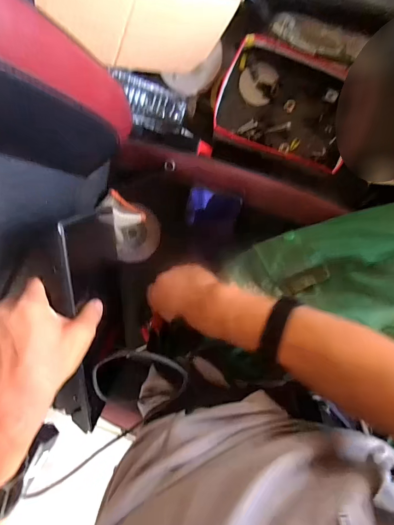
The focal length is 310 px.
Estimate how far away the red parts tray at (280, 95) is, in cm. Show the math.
Opposite edges: (213, 116), (341, 161)
Real size ~ 21.6 cm
Size in pixels = sqrt((341 - 213)**2 + (161 - 116)**2) = 136 px
Depth = focal length * real size / size in pixels = 310 * 21.6 / 136 = 49.2 cm
